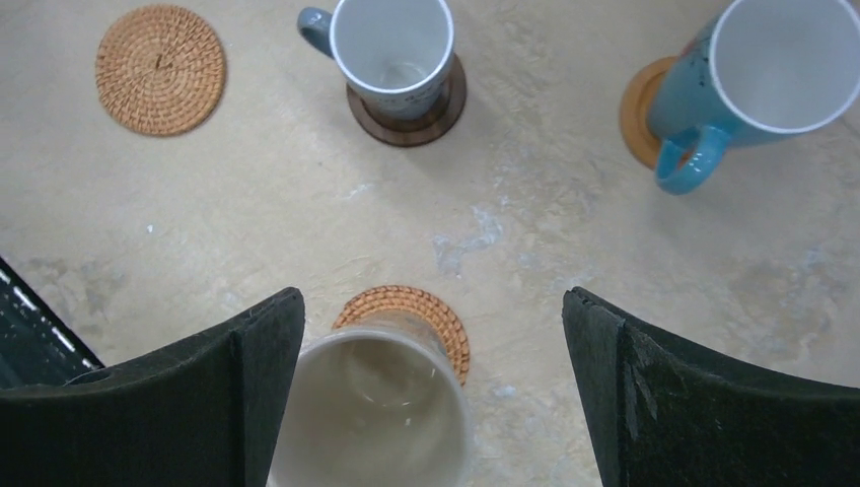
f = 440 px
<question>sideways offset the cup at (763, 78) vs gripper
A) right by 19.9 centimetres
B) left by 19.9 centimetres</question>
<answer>A)</answer>
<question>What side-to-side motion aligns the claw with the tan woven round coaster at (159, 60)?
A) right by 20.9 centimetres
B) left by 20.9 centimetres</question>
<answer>B)</answer>
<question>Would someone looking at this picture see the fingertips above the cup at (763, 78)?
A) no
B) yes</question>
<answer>A)</answer>
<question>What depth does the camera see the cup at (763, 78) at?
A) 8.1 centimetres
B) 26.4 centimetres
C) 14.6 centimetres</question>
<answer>B)</answer>
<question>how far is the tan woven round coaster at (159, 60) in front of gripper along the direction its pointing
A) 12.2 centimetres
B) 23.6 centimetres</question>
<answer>B)</answer>
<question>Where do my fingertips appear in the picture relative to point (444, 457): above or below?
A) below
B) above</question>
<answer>B)</answer>
